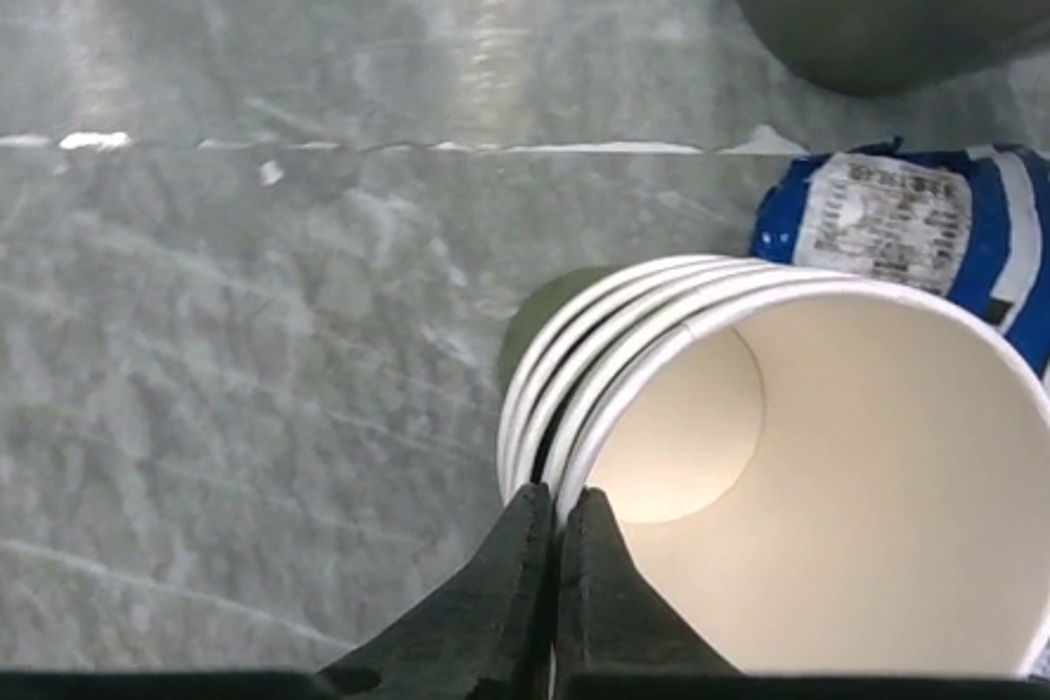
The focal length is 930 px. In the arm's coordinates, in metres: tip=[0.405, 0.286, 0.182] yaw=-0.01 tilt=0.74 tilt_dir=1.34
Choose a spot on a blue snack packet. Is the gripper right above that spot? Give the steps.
Blue snack packet: at (1003, 247)
Spot straight below the gripper: (486, 370)
Offset right in the image ≈ 0.151 m
Offset up in the image ≈ 0.041 m
Image right, in the arm's axes = (cos(yaw), sin(yaw)) = (cos(-0.01), sin(-0.01)) = (1.000, -0.010)
Image up, in the arm's axes = (-sin(yaw), cos(yaw)) = (0.010, 1.000)
Move = offset right · image right + offset up · image up = 0.151 · (1.000, -0.010) + 0.041 · (0.010, 1.000) = (0.151, 0.039) m
New position = tip + move = (0.405, 0.286) + (0.151, 0.039) = (0.556, 0.325) m
Length of the move = √(0.151² + 0.039²) = 0.156 m
Lined up (within 0.02 m)? 0.156 ≥ 0.02, so no
